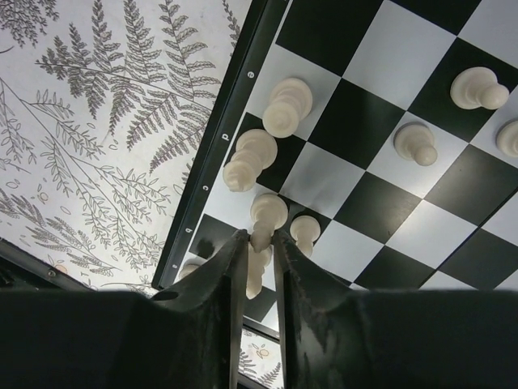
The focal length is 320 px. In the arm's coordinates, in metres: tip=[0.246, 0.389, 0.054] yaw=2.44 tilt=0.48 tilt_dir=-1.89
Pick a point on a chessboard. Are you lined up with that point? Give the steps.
Chessboard: pixel (405, 224)
Going straight down, the gripper lands at: (258, 239)
Gap right in the picture ≈ 0.072 m
Gap up in the picture ≈ -0.001 m
Picture right, in the arm's axes = (cos(yaw), sin(yaw)) = (cos(2.44), sin(2.44)) = (-0.764, 0.645)
Picture up, in the arm's axes = (-sin(yaw), cos(yaw)) = (-0.645, -0.764)
Move = gap right * picture right + gap up * picture up = 0.072 * (-0.764, 0.645) + (-0.001) * (-0.645, -0.764) = (-0.054, 0.047) m
Target = tip + move = (0.246, 0.389) + (-0.054, 0.047) = (0.192, 0.436) m
Length of the move = sqrt((-0.054)^2 + 0.047^2) = 0.072 m
Lined up (within 0.02 m)? 0.072 >= 0.02, so no
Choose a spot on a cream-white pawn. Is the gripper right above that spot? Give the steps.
Cream-white pawn: pixel (269, 211)
Going straight down, the gripper lands at: (258, 239)
Gap right in the picture ≈ 0.003 m
Gap up in the picture ≈ 0.006 m
Picture right, in the arm's axes = (cos(yaw), sin(yaw)) = (cos(2.44), sin(2.44)) = (-0.764, 0.645)
Picture up, in the arm's axes = (-sin(yaw), cos(yaw)) = (-0.645, -0.764)
Move = gap right * picture right + gap up * picture up = 0.003 * (-0.764, 0.645) + 0.006 * (-0.645, -0.764) = (-0.006, -0.003) m
Target = tip + move = (0.246, 0.389) + (-0.006, -0.003) = (0.240, 0.386) m
Length of the move = sqrt((-0.006)^2 + (-0.003)^2) = 0.007 m
Lined up (within 0.02 m)? 0.007 < 0.02, so yes
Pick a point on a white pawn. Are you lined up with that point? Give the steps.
White pawn: pixel (475, 88)
Going straight down, the gripper lands at: (258, 239)
Gap right in the picture ≈ 0.084 m
Gap up in the picture ≈ 0.067 m
Picture right, in the arm's axes = (cos(yaw), sin(yaw)) = (cos(2.44), sin(2.44)) = (-0.764, 0.645)
Picture up, in the arm's axes = (-sin(yaw), cos(yaw)) = (-0.645, -0.764)
Move = gap right * picture right + gap up * picture up = 0.084 * (-0.764, 0.645) + 0.067 * (-0.645, -0.764) = (-0.107, 0.003) m
Target = tip + move = (0.246, 0.389) + (-0.107, 0.003) = (0.139, 0.392) m
Length of the move = sqrt((-0.107)^2 + 0.003^2) = 0.107 m
Lined up (within 0.02 m)? 0.107 >= 0.02, so no
